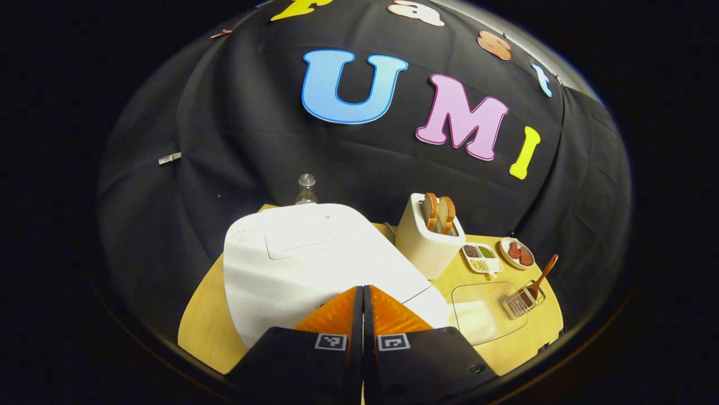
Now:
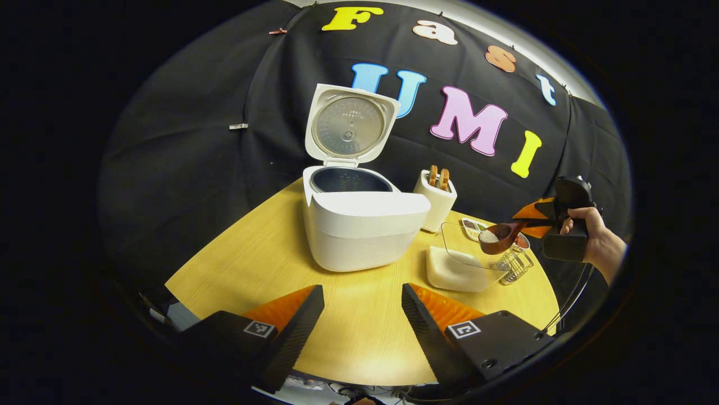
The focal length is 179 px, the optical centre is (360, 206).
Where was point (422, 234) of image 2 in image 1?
hidden
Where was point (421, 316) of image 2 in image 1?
on the gripper
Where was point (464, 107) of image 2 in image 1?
[459, 101]
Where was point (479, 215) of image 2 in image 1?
[478, 229]
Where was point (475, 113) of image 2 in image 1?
[472, 109]
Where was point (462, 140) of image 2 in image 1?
[456, 144]
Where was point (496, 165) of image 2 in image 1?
[495, 170]
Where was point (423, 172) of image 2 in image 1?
[415, 198]
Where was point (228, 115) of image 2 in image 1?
[156, 147]
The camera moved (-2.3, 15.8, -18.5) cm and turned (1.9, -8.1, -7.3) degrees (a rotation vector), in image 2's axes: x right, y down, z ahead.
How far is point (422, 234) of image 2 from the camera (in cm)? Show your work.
Match in image 1: hidden, so can't triangulate
Depth ≈ 55.5 cm
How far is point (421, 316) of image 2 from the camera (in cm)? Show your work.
Match in image 1: it moves with the camera, so can't triangulate
Depth ≈ 9.1 cm
